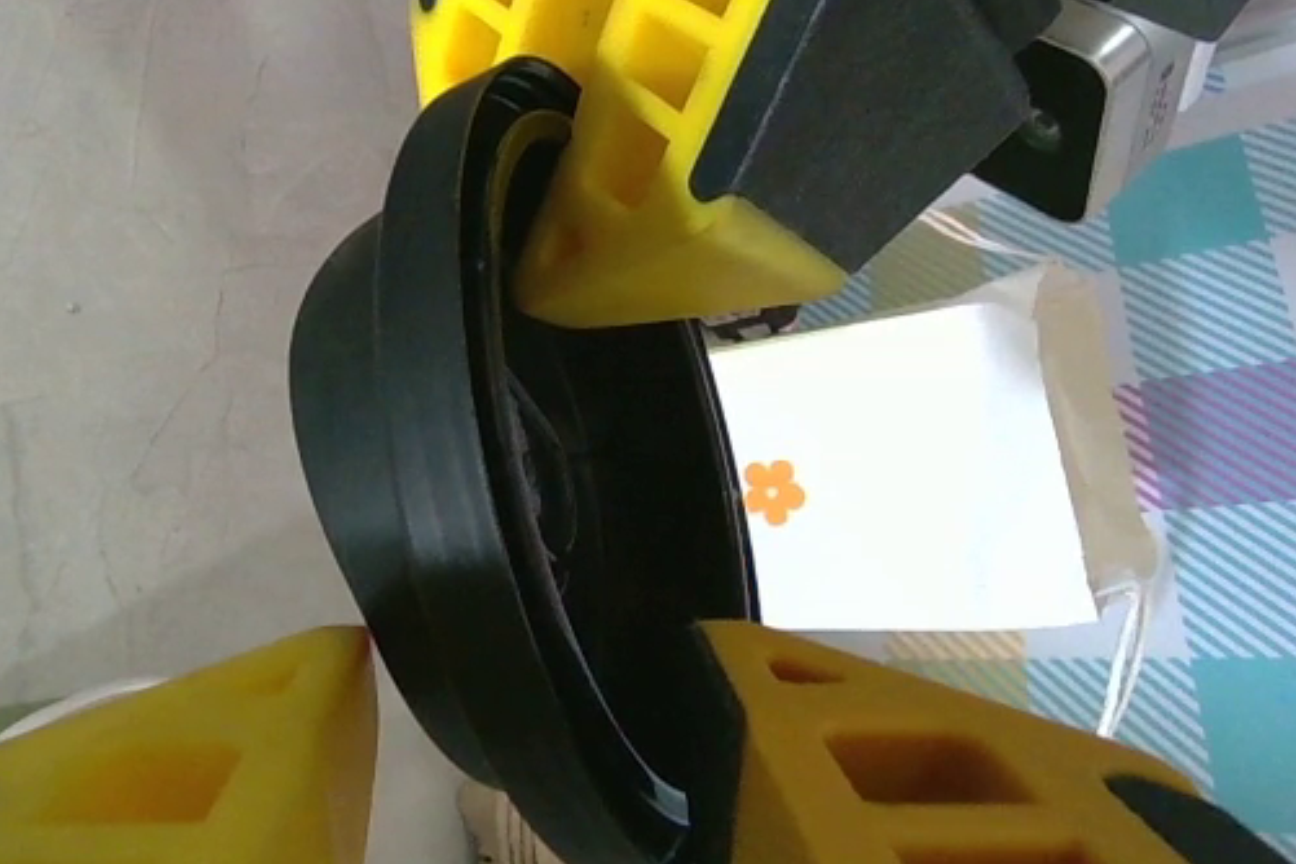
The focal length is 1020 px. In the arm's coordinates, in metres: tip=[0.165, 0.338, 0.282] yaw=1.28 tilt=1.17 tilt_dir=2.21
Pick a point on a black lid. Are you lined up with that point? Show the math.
Black lid: at (521, 477)
Spot straight below the gripper: (534, 681)
Error right in the picture: about -0.016 m
Error up in the picture: about 0.015 m
Picture right, in the arm's axes = (cos(yaw), sin(yaw)) = (cos(1.28), sin(1.28)) = (0.287, 0.958)
Picture up, in the arm's axes = (-sin(yaw), cos(yaw)) = (-0.958, 0.287)
Move = error right * picture right + error up * picture up = -0.016 * (0.287, 0.958) + 0.015 * (-0.958, 0.287) = (-0.019, -0.011) m
Goal = tip + move = (0.165, 0.338) + (-0.019, -0.011) = (0.146, 0.327) m
Distance to move = sqrt((-0.019)^2 + (-0.011)^2) = 0.022 m
Lined up (within 0.02 m)? 0.022 >= 0.02, so no
